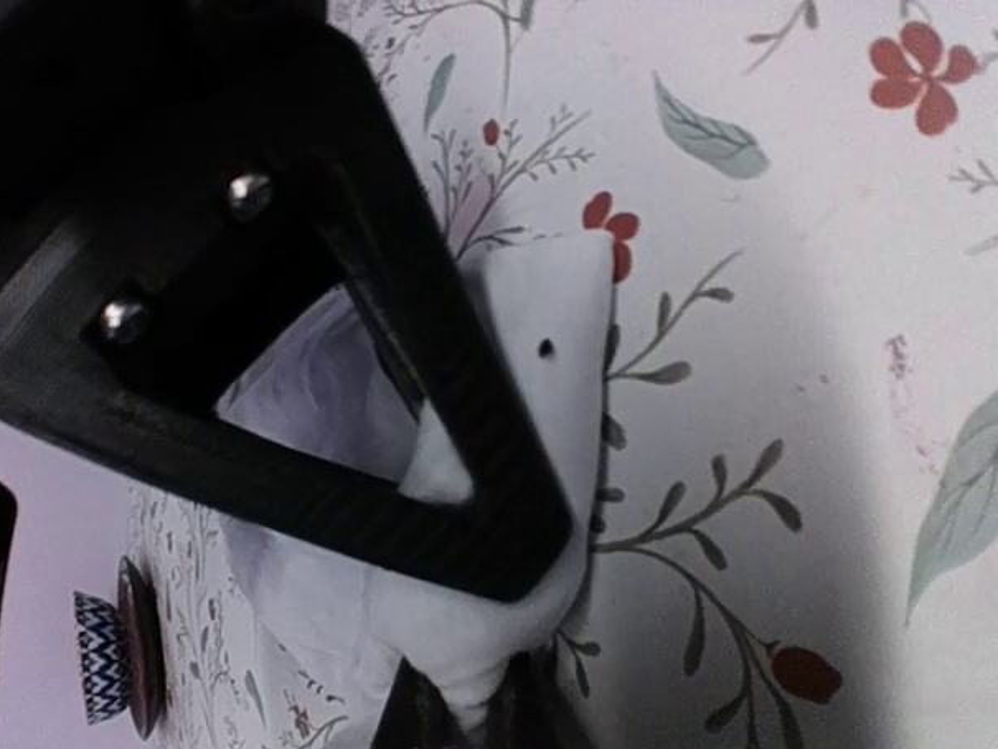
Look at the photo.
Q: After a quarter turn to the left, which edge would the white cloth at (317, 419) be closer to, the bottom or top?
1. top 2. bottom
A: 2
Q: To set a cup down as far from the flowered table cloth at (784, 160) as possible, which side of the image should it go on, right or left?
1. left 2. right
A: 1
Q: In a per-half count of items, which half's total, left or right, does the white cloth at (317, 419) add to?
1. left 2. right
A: 1
